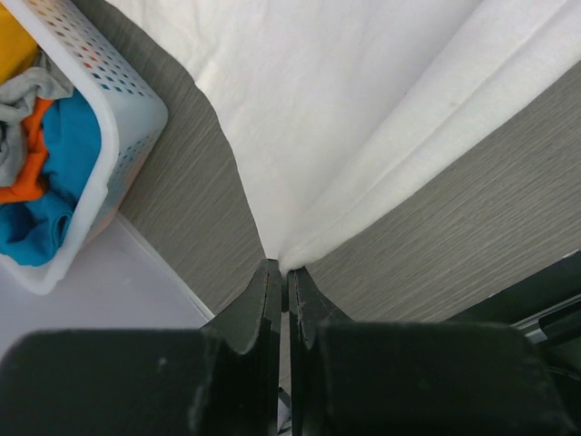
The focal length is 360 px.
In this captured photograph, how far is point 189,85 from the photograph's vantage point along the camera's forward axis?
322 mm

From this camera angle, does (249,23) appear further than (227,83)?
No

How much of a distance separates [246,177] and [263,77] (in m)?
0.09

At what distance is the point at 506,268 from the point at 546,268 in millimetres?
25

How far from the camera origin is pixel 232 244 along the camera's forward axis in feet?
1.20

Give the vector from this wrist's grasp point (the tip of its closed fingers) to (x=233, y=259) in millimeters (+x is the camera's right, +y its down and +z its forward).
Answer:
(-57, 23, 224)

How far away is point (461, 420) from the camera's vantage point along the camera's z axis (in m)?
0.03

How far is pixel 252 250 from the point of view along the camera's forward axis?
0.36 m

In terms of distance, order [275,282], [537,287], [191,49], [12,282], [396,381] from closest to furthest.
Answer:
[396,381] < [275,282] < [537,287] < [191,49] < [12,282]

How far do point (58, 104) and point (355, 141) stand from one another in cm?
23.1

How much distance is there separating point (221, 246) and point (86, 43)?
0.21 meters

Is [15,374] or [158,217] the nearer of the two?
[15,374]

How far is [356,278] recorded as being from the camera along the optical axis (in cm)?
32.1

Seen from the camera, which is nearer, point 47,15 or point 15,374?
point 15,374

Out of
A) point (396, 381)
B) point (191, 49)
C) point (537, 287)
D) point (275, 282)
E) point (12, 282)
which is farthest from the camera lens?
point (12, 282)

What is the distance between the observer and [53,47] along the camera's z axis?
22.9 cm

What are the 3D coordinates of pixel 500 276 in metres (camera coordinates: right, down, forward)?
(0.159, 0.043, 0.269)

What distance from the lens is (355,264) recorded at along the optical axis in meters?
0.32

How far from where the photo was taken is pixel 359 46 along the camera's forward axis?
9.74 inches

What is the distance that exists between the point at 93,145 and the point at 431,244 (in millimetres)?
277

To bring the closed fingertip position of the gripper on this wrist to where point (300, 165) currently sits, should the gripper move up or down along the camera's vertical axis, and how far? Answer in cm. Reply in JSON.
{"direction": "up", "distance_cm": 6.3}

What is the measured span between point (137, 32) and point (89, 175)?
143 millimetres

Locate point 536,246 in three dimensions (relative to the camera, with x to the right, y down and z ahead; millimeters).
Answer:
(175, 19, 252)

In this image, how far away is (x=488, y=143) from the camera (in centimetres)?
24.1

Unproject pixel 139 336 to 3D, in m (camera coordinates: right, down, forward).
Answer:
(-0.014, 0.011, 0.034)

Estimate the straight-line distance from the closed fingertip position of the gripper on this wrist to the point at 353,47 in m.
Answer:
0.18

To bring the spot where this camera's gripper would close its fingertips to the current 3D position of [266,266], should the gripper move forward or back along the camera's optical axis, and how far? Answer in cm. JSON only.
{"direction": "back", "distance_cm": 2.3}
